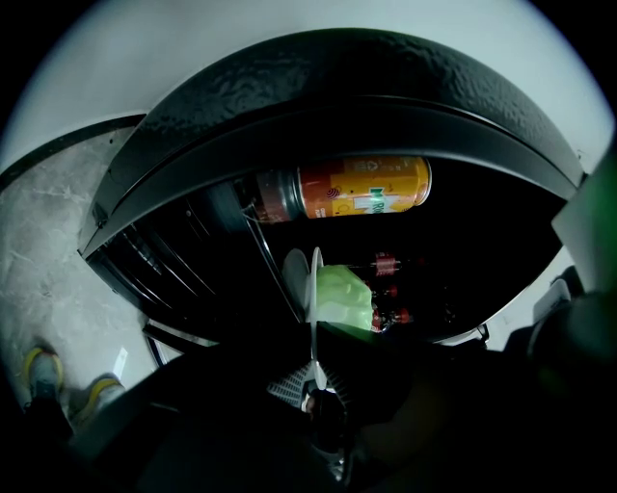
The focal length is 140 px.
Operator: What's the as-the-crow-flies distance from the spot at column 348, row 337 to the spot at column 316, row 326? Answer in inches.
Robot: Around 1.2 in.
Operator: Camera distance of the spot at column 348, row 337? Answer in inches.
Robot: Somewhere near 2.6 in.
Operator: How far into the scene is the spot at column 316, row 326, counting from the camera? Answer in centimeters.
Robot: The spot at column 316, row 326 sits about 9.2 cm away.
